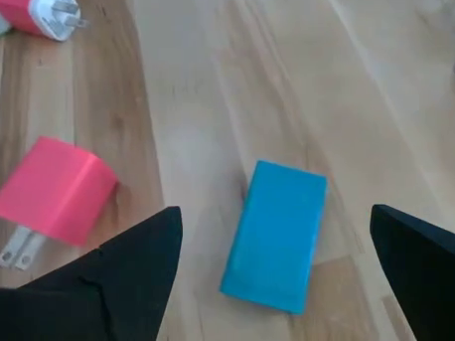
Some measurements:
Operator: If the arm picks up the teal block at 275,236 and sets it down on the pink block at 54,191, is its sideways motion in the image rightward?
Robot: no
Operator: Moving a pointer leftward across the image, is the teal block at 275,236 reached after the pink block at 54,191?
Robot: no
